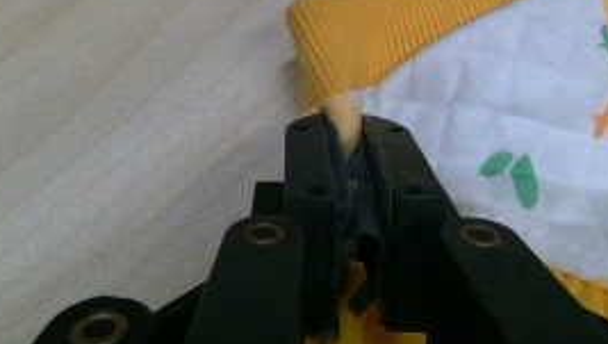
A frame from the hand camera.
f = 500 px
From where the camera stands, is the spot at column 467, row 62 or the spot at column 415, row 276 closer?
Answer: spot at column 415, row 276
depth check: the spot at column 51, row 299 vs the spot at column 269, row 276, which is farther
Answer: spot at column 51, row 299
Estimate depth: the spot at column 506, row 247. Report lengths in cm.
Answer: 6.5
